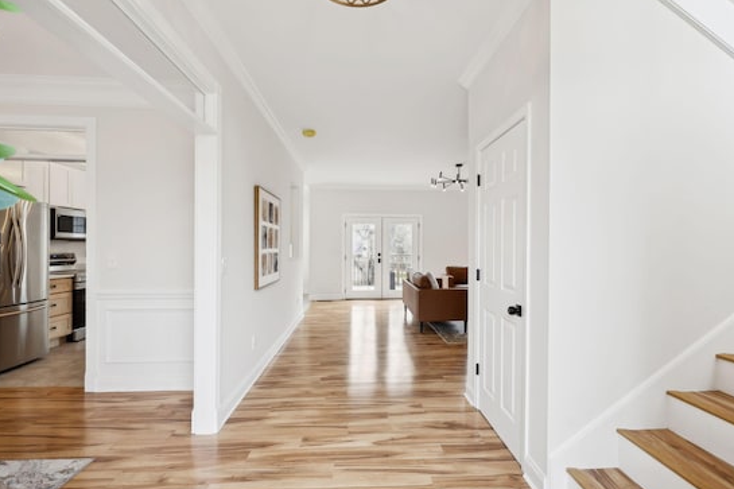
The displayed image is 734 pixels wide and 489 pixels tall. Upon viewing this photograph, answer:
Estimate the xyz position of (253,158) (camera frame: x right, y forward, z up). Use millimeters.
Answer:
(-991, 3756, 757)

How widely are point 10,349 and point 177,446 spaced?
2.60 meters

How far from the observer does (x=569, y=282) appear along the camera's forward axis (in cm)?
194

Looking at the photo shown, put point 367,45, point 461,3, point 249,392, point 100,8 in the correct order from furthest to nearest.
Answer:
point 249,392 > point 367,45 > point 461,3 > point 100,8

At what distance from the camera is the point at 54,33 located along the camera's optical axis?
5.19 ft

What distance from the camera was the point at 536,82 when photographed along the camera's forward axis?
2.09 m

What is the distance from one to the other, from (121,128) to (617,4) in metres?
3.58

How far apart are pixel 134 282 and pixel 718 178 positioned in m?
4.01

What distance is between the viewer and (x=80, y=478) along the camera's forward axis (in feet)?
7.26

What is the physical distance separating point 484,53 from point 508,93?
20.7 inches

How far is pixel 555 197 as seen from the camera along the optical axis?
1940mm

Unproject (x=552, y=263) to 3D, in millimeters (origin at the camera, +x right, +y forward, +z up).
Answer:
(874, 1941, -89)

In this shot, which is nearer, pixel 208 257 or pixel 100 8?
pixel 100 8

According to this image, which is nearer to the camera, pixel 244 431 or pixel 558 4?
pixel 558 4

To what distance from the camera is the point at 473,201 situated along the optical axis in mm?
3129

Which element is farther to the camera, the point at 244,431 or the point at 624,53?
the point at 244,431

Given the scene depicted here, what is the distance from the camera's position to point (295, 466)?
7.50 feet

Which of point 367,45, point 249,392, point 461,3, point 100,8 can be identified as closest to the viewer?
point 100,8

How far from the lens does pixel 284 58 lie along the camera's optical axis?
10.2 feet

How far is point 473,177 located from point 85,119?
3161 mm

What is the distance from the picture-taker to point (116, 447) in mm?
2528

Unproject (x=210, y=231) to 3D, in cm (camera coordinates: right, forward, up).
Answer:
(-100, 273, 8)

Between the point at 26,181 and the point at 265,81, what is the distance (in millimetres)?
3161
